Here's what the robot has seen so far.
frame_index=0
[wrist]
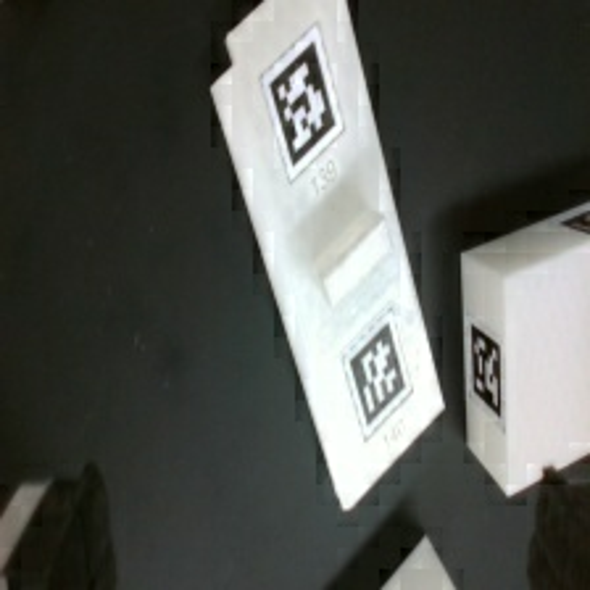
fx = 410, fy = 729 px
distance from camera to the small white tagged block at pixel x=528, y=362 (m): 0.180
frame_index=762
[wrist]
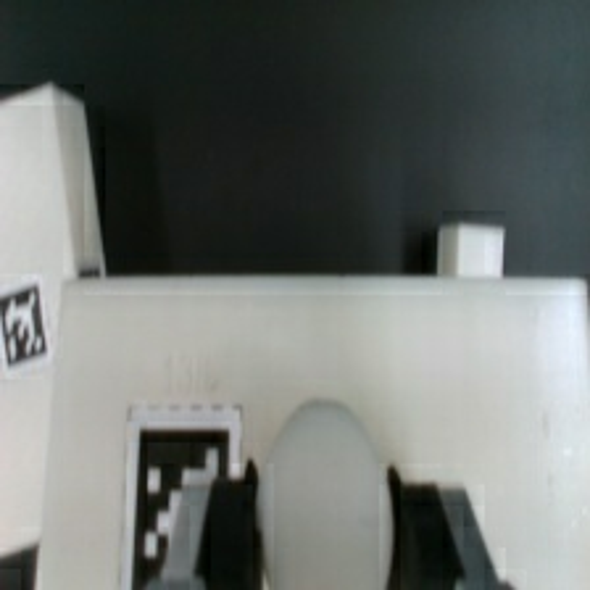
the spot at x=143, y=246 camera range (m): 0.225
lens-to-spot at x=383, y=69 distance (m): 0.219
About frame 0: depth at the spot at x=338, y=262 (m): 0.156
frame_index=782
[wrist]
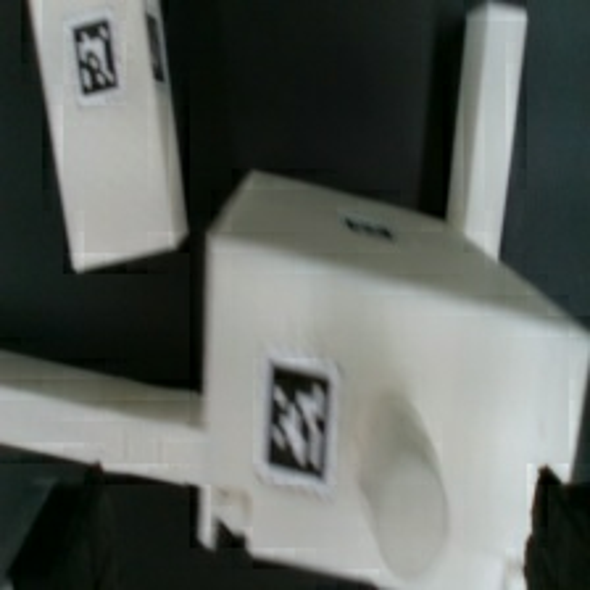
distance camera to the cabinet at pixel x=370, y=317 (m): 0.131
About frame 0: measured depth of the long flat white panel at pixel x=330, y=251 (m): 0.168
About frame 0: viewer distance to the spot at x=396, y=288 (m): 0.182
